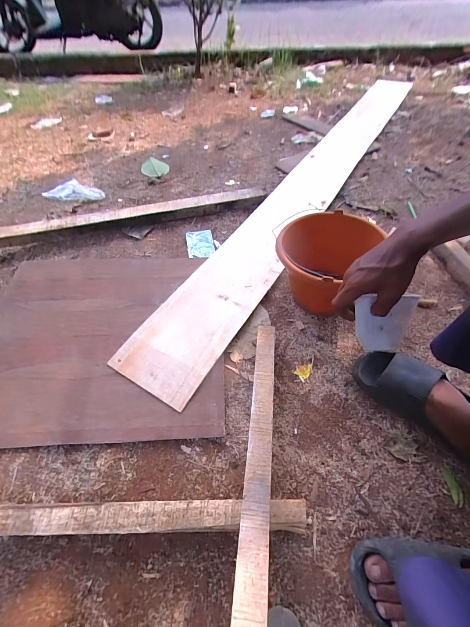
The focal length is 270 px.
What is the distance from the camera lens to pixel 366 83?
202.1 centimetres

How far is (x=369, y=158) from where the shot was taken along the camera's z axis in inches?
47.95

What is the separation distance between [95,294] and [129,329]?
0.525ft

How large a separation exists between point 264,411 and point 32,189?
126.7 cm

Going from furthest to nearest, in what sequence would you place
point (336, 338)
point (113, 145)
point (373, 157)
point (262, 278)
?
point (113, 145) > point (373, 157) > point (262, 278) > point (336, 338)

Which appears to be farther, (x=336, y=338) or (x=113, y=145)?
(x=113, y=145)

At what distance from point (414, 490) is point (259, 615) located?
326 mm

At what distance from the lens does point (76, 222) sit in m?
0.88

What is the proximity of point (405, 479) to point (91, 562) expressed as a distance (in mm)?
528

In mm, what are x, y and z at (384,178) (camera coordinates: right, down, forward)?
(599, -543, 1100)

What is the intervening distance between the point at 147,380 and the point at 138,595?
1.078ft

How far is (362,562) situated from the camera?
0.39 meters

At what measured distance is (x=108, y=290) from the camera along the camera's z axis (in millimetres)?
743

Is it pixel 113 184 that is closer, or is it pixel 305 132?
pixel 113 184

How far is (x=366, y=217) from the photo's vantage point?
37.18 inches

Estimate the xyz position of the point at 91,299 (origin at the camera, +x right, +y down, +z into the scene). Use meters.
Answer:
(-0.381, -0.037, 0.727)

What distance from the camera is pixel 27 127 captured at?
1504 mm

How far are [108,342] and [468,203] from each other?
2.273ft

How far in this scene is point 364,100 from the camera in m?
1.61

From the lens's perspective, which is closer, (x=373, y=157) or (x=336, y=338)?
(x=336, y=338)

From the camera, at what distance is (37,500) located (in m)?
0.47

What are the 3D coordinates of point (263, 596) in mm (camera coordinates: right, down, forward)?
(32, 312, 303)

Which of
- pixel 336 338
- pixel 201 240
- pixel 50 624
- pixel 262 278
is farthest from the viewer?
pixel 201 240
